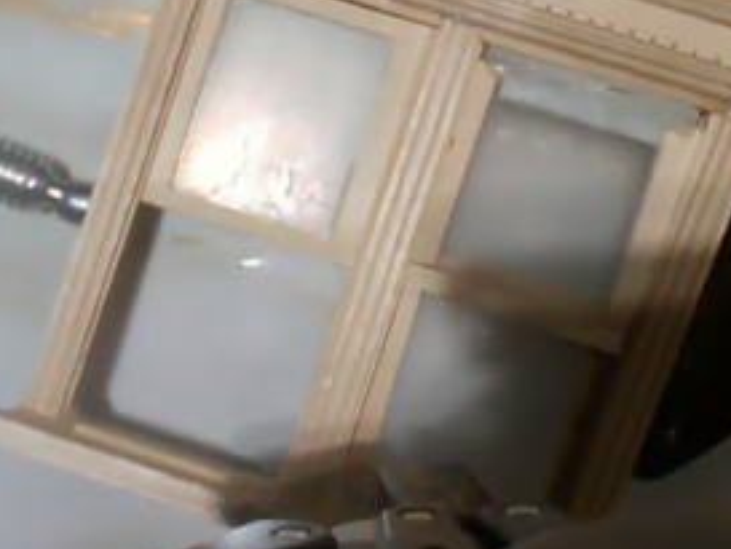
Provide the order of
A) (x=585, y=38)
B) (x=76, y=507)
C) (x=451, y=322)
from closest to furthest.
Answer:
1. (x=585, y=38)
2. (x=451, y=322)
3. (x=76, y=507)

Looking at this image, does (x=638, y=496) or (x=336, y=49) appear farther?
(x=638, y=496)

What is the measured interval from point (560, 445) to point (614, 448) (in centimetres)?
1.3

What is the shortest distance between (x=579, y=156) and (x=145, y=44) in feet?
0.335

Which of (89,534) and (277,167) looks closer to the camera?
(277,167)

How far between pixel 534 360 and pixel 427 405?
2.7cm

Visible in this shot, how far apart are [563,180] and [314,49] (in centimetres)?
6.4

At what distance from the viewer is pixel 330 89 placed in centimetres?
27.8

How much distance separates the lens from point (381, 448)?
29.2cm

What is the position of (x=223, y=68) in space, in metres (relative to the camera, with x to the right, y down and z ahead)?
(-0.033, -0.048, 0.276)

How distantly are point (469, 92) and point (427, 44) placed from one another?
0.048ft

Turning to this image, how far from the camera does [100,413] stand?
0.303 metres

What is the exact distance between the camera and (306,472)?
0.287m

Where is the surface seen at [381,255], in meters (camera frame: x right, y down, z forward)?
(0.004, -0.004, 0.276)

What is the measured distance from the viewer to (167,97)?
0.274m

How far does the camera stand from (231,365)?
303 mm

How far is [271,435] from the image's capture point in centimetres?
30.5

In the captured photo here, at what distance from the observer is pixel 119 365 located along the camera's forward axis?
0.302 meters

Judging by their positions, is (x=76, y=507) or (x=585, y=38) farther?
(x=76, y=507)

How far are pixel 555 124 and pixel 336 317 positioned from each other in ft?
0.217

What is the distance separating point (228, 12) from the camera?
0.275m

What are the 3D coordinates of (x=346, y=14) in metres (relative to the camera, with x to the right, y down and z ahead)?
(-0.004, -0.059, 0.274)

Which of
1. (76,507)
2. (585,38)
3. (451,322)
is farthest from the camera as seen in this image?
(76,507)
